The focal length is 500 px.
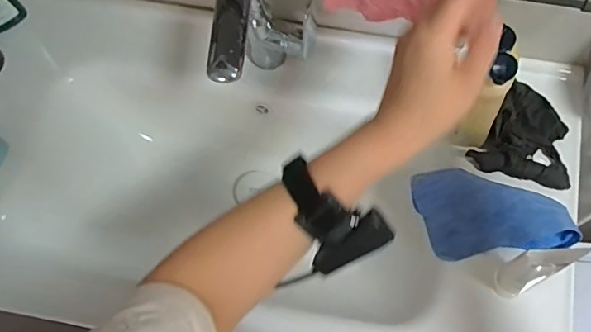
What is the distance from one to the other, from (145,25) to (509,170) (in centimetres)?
60.5

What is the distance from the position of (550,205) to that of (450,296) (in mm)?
167

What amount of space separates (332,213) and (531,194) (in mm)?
339

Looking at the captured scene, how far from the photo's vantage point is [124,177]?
2.820 ft

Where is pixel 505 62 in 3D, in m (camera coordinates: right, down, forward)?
(0.226, -0.111, 0.513)

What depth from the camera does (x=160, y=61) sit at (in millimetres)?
809

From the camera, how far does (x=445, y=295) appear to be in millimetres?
590

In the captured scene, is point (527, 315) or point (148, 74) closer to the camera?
point (527, 315)

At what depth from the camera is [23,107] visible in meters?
0.765

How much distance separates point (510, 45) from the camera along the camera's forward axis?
0.516 meters

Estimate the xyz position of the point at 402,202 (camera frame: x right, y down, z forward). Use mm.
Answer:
(164, 56, 735)

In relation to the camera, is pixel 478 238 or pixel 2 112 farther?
pixel 2 112

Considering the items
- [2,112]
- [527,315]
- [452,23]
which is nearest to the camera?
[452,23]

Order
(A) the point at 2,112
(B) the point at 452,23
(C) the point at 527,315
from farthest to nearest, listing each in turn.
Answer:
1. (A) the point at 2,112
2. (C) the point at 527,315
3. (B) the point at 452,23

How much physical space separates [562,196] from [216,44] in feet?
1.591

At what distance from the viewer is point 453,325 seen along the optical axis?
57.6 cm

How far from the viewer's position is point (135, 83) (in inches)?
31.71

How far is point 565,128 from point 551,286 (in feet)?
0.721

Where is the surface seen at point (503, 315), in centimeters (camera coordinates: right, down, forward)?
(25.1, 17.9, 56.2)

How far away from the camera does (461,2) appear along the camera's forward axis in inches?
13.82

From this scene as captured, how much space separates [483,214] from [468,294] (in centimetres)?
10.3

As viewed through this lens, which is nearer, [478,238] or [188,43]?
[478,238]

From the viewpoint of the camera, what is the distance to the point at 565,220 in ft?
1.863
